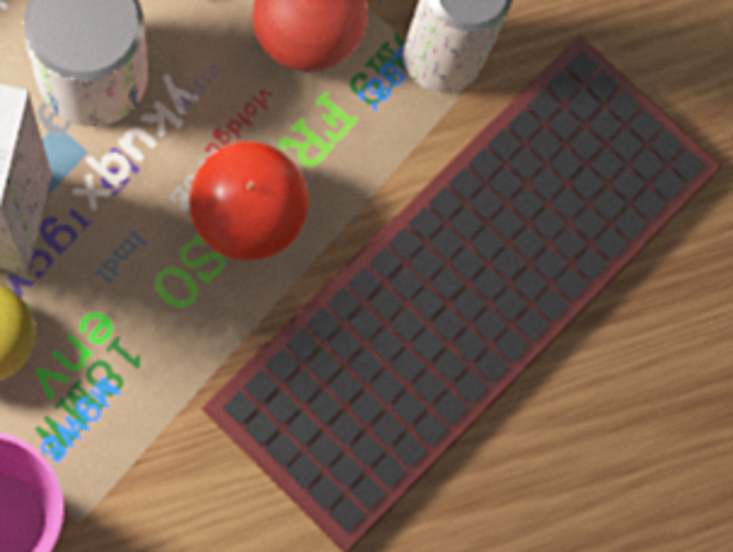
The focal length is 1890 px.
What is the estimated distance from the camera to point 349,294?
1.225 m

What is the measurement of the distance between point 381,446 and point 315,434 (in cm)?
4.2

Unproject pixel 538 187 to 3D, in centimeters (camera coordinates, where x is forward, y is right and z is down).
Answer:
(125.0, 11.2, -5.8)

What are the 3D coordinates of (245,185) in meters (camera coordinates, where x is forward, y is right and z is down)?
(1.177, -0.075, -0.056)

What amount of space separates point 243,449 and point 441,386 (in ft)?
0.436

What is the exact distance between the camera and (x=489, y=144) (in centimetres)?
125.3

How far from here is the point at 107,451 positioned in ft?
3.958

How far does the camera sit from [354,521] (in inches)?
47.06

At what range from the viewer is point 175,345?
1.224 m

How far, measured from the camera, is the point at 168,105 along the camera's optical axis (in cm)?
125.6

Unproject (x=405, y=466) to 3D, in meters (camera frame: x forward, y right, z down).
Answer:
(1.208, 0.024, 0.120)

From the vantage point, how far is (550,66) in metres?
1.271

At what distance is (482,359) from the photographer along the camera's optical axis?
1.224 meters

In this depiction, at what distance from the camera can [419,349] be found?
1221mm
